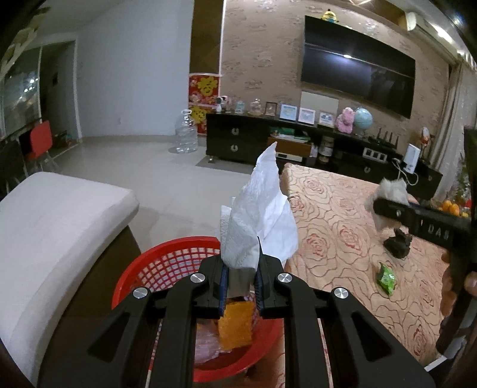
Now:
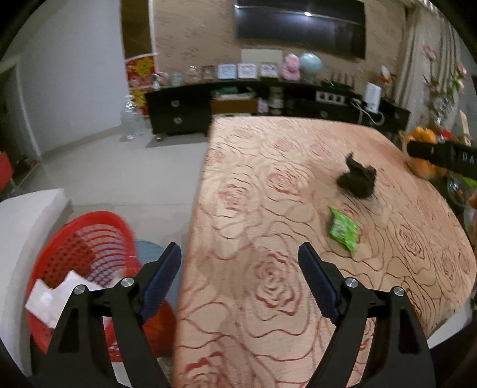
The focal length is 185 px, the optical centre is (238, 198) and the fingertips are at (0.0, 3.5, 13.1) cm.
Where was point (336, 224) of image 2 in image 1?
[384, 275]
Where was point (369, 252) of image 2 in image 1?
[400, 297]
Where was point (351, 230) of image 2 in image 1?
[392, 280]
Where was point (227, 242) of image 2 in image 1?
[316, 279]
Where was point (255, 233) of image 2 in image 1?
[333, 274]
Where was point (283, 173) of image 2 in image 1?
[349, 230]
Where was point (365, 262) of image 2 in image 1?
[396, 302]
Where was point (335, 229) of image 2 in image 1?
[382, 278]
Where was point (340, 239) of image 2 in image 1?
[384, 285]
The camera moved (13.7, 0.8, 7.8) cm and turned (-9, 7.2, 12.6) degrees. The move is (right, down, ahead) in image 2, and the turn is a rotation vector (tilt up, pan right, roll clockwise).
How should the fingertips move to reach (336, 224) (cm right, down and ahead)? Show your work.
Same point in image 1: (384, 275)
Lens distortion: too large to triangulate
Depth: about 22.4 cm
Right of the camera: about 13.2 cm
Down from the camera: about 3.5 cm
From the fingertips = (right, down, depth) - fingertips = (13.2, 3.5, 22.4) - (0.0, 3.5, 13.1) = (13.2, 0.0, 9.3) cm
Would the fingertips close on that exact spot? no
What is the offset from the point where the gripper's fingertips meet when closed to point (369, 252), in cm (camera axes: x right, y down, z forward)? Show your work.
Same point in image 1: (400, 297)
Lens distortion: too large to triangulate
Depth: about 21.0 cm
Right of the camera: about 19.0 cm
Down from the camera: about 7.8 cm
From the fingertips = (right, down, depth) - fingertips = (19.0, 7.8, 21.0) - (0.0, 3.5, 13.1) = (19.0, 4.3, 7.9) cm
Would the fingertips close on that exact spot? no
